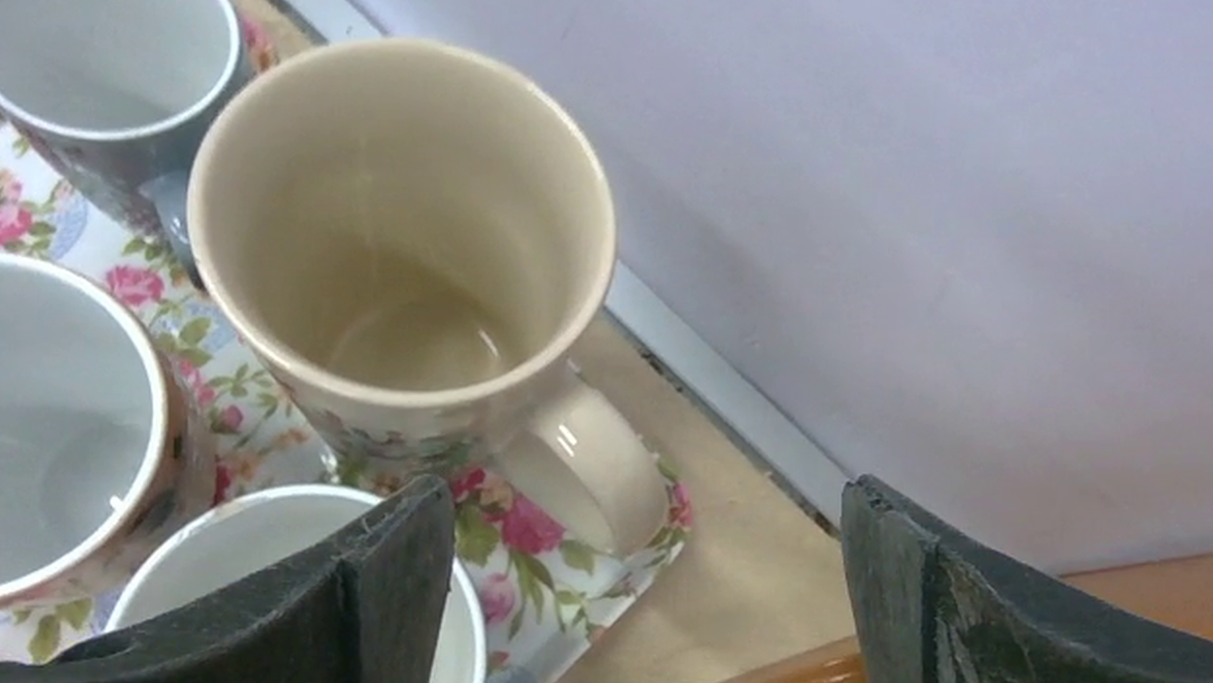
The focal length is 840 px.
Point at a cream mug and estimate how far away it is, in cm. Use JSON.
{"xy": [403, 227], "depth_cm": 25.0}
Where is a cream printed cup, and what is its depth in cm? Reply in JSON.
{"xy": [16, 442], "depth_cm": 24.9}
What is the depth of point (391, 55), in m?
0.196
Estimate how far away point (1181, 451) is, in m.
0.238
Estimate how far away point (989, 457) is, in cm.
29.9
